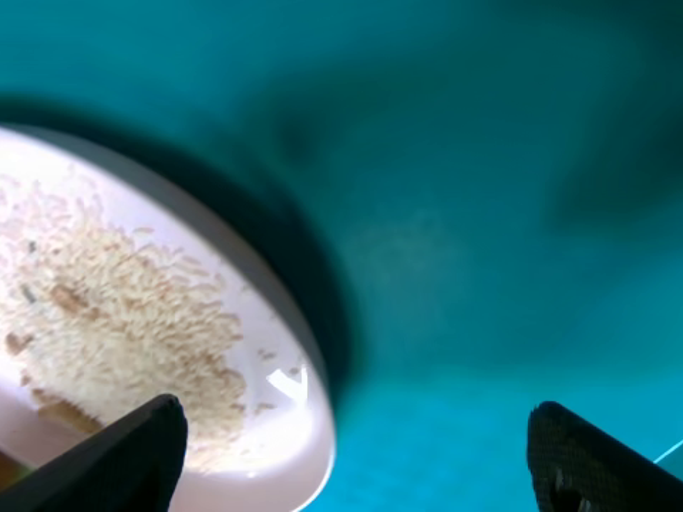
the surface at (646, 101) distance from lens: 9.2 cm
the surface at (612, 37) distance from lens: 8.8 cm
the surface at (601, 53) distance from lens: 9.0 cm
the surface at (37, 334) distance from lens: 17.7 cm
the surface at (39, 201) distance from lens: 13.6 cm
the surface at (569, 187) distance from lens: 10.6 cm
